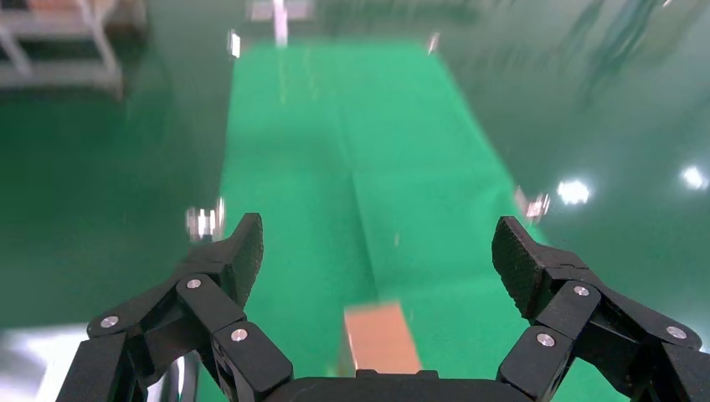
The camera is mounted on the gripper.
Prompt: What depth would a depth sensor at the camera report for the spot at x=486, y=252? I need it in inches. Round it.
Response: 22

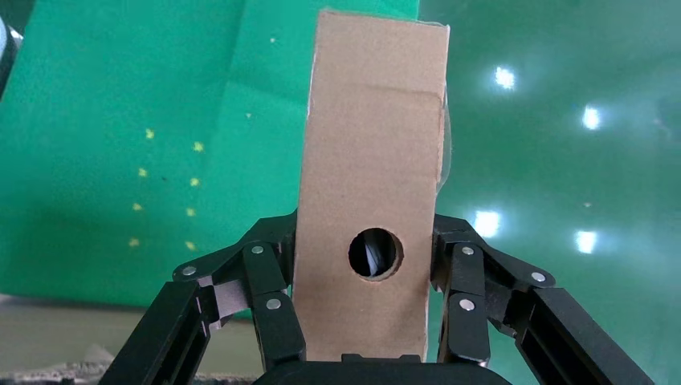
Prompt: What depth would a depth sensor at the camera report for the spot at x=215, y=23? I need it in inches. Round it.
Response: 21

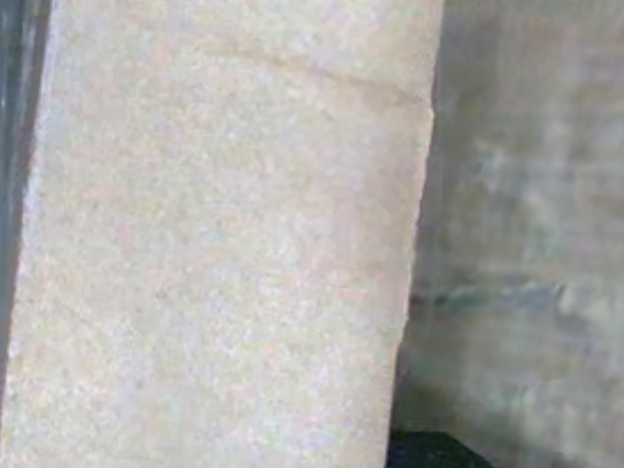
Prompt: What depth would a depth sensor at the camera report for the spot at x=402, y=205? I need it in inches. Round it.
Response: 5

